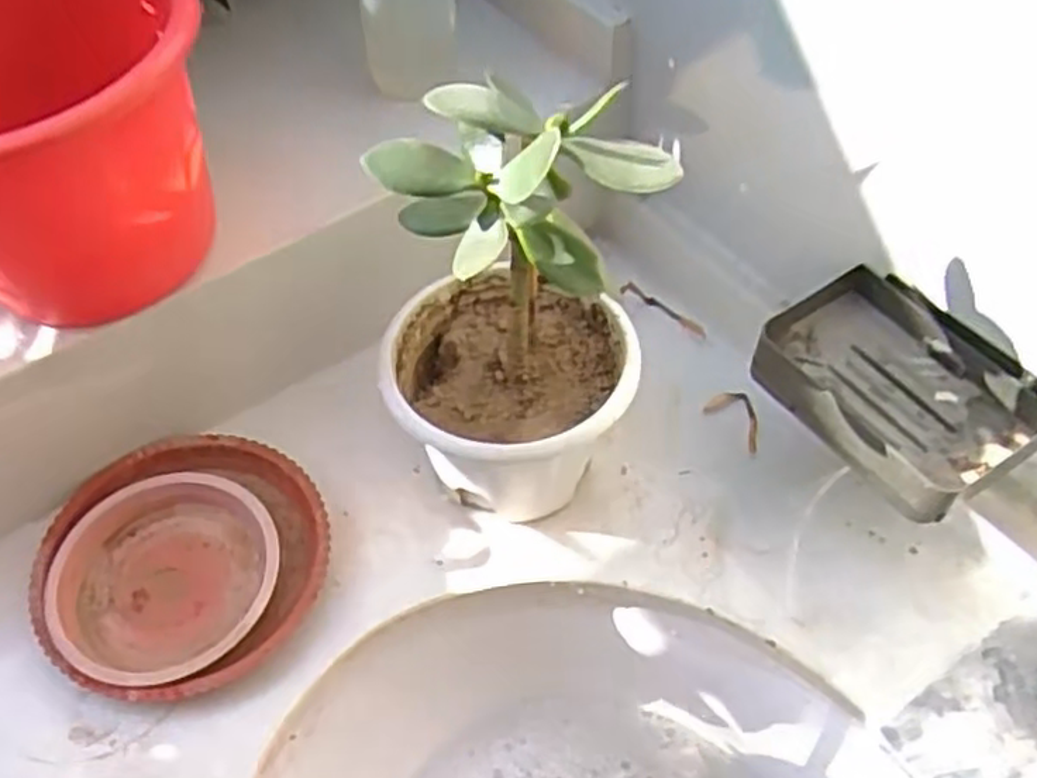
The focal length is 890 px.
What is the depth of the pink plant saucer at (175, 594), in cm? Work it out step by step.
Endpoints: (45, 579), (278, 579)
True span ≈ 13.7 cm
Span in the image = 278 - 45 = 233 px
Distance from the camera = focal length * true span / span in the image = 890 * 13.7 / 233 = 52.3 cm
